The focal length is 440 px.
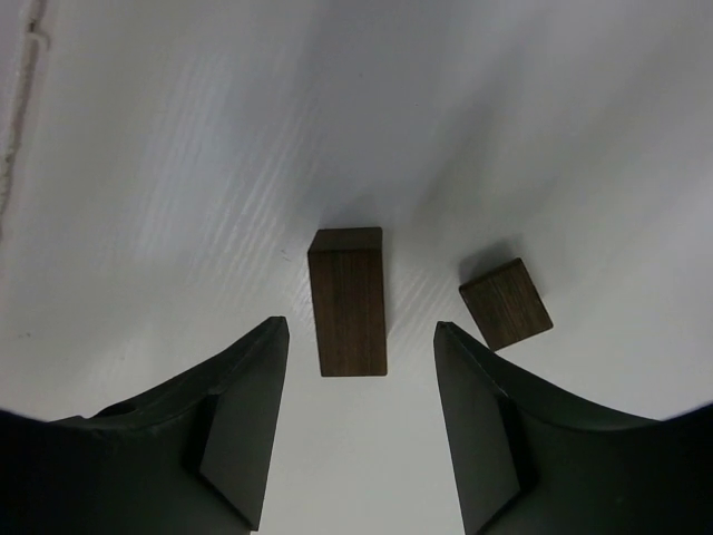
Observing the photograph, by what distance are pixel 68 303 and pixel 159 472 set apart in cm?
19.7

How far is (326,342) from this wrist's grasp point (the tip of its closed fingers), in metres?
0.038

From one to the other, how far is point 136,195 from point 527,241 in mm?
175

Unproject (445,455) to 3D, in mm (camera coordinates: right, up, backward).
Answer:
(45, -102, -244)

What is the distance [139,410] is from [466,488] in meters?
0.077

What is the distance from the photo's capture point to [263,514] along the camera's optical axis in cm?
26.8

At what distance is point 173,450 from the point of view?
0.213ft

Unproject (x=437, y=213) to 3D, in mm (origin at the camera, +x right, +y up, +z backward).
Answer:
(32, 26, -191)

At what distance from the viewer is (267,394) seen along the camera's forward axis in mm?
126

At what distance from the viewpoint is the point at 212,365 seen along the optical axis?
0.104m

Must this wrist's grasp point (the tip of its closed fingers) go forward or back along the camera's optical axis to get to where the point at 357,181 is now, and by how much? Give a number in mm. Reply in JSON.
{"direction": "forward", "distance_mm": 39}

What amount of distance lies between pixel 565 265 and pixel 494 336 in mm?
46

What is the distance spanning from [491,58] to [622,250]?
0.333 ft

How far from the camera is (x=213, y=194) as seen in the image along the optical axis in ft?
0.632

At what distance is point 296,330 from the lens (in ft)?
0.712

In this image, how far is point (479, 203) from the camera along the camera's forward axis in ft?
0.619

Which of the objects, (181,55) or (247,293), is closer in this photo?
(181,55)

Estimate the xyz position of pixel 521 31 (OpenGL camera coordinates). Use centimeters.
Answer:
(5.9, 9.1, -16.3)

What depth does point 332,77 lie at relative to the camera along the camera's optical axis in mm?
172

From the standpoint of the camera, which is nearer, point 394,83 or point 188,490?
point 188,490

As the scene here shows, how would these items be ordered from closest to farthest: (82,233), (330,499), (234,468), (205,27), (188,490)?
(188,490)
(234,468)
(205,27)
(82,233)
(330,499)

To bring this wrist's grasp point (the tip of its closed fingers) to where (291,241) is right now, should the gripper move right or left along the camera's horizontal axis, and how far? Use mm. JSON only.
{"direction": "left", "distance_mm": 30}

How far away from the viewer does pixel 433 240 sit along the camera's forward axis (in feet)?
0.644

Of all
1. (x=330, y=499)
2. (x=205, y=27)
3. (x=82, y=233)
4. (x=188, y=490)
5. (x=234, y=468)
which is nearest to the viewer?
(x=188, y=490)

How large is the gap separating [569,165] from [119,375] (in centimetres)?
24.3

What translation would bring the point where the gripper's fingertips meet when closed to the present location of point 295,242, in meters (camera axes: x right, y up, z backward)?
(-0.028, 0.035, -0.050)
